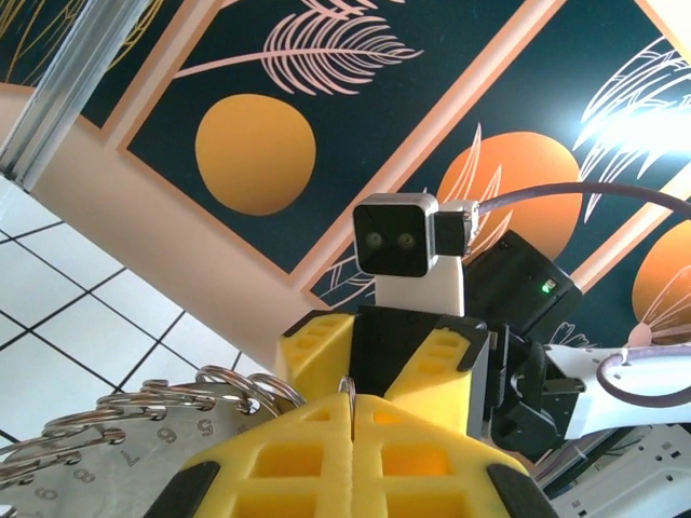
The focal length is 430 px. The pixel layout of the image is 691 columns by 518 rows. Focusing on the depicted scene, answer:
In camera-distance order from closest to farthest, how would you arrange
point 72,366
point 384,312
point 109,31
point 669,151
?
point 384,312 < point 72,366 < point 109,31 < point 669,151

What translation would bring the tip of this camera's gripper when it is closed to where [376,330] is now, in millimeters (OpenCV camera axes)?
(17, 4, 143)

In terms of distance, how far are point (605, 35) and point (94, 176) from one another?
764 millimetres

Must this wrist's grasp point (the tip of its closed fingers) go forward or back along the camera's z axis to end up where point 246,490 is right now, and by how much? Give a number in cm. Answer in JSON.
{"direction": "back", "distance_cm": 3.5}

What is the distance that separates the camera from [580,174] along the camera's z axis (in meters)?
0.65

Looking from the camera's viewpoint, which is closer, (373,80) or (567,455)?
(373,80)

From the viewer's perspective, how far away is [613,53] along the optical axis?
0.59 metres

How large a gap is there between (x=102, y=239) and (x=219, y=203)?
0.20m

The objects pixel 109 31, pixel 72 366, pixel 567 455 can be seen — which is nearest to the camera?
pixel 72 366

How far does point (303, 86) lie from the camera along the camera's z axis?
607 millimetres

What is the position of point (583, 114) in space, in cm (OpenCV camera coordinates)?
(35.1, -21.4, 61.8)

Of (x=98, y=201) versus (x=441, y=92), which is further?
(x=98, y=201)

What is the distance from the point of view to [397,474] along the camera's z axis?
0.07m

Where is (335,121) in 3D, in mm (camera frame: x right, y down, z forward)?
(-12, -204, 622)

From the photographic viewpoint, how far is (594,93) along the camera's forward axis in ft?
2.00

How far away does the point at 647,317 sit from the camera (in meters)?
0.72

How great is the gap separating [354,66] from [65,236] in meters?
0.45

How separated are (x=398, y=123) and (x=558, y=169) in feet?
0.83

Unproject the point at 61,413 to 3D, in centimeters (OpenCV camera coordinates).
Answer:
(-24.5, 13.3, 36.7)

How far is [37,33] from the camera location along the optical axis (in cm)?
50.4

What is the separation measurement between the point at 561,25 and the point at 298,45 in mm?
364

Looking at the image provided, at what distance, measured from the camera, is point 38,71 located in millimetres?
548

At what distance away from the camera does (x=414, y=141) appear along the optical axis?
63.1 centimetres

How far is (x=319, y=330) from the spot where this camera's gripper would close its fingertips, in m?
0.11

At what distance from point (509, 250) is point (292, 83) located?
0.45 m

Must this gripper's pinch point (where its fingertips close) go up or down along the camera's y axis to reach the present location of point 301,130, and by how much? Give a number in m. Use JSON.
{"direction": "up", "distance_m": 0.227}
